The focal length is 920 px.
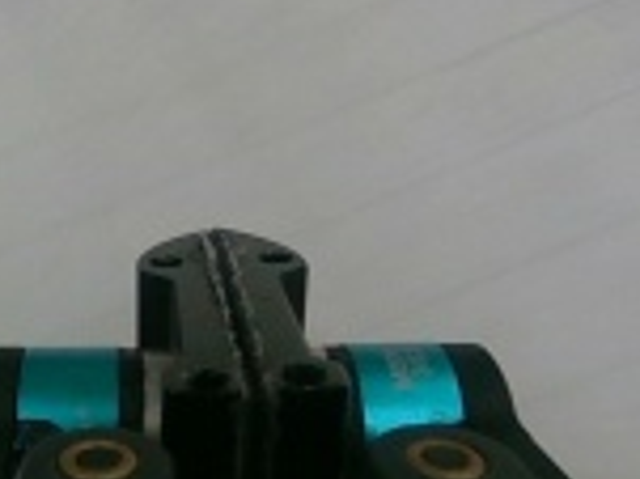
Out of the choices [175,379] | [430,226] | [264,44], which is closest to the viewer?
[175,379]

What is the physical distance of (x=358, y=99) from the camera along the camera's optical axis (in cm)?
15.7

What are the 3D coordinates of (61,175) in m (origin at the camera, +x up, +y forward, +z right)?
(0.011, 0.149, -0.043)

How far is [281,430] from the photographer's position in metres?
0.073

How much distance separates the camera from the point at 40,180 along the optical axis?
0.148m

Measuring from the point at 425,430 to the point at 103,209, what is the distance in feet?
0.282

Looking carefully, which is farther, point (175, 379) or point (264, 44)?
point (264, 44)

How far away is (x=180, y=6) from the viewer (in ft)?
0.562

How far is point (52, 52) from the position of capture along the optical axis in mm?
166

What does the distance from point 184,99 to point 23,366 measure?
0.087 meters

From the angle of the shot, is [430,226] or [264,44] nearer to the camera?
[430,226]

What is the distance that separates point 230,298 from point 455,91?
80 millimetres

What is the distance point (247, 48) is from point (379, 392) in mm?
99

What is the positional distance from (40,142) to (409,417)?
9.8 centimetres

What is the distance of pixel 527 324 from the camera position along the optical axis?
5.25 inches

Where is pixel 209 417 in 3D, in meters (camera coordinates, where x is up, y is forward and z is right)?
(-0.014, 0.072, -0.009)

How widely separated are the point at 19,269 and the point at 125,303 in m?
0.019

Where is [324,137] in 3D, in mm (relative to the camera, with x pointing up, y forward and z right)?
(16, 153, 0)

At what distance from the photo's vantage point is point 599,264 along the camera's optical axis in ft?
0.456

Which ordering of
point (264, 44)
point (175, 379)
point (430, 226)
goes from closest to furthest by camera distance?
point (175, 379)
point (430, 226)
point (264, 44)

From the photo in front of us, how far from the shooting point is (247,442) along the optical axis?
0.075 m

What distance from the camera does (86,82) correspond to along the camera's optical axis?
161mm
